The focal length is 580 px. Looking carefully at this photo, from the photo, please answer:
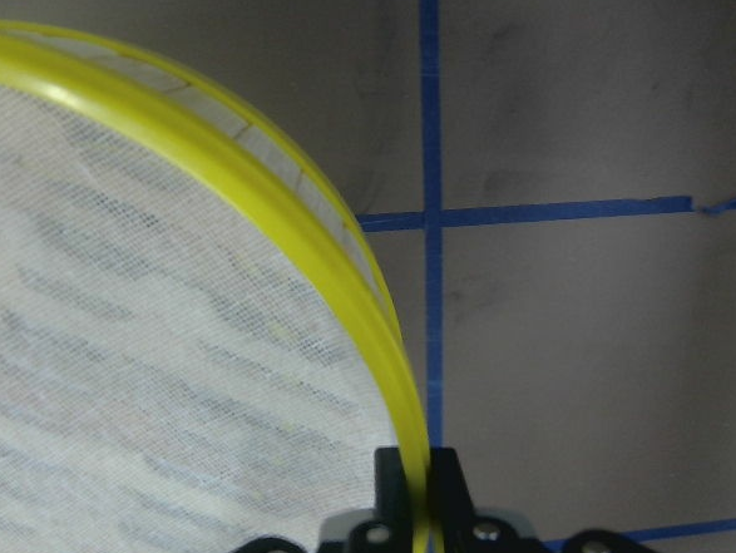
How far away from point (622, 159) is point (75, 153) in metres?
0.285

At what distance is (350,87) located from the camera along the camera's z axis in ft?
0.993

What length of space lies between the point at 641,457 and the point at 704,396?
0.057m

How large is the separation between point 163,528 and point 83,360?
6.5 cm

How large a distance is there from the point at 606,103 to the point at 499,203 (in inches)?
3.08

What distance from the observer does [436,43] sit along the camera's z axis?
0.300 meters

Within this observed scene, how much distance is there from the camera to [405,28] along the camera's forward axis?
29.6cm

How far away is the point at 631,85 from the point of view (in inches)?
12.41

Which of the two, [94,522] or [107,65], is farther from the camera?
[94,522]

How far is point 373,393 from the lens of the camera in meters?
0.168

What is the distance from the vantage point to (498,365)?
36.2 cm

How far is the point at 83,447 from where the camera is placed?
18.7 centimetres

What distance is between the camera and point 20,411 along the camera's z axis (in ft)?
0.600

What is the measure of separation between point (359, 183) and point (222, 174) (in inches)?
8.03

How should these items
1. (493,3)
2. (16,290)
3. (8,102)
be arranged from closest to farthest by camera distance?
(8,102) → (16,290) → (493,3)

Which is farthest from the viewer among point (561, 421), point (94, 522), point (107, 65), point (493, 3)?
point (561, 421)

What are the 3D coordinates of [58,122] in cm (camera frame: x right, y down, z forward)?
(-7.7, -3.8, 14.4)

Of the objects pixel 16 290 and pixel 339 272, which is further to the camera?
pixel 16 290

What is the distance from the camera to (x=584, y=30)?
0.304 meters

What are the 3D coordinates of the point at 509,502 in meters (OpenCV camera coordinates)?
(0.096, 0.153, 0.396)

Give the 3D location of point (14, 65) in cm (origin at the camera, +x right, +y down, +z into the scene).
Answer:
(-6.9, -4.1, 11.3)

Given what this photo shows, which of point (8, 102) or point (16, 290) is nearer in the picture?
point (8, 102)

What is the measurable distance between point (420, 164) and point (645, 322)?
0.175m
